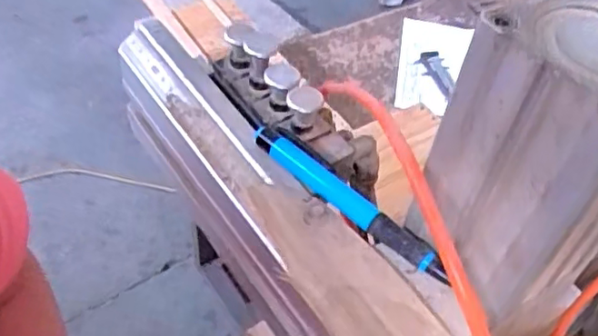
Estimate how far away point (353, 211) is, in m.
0.292
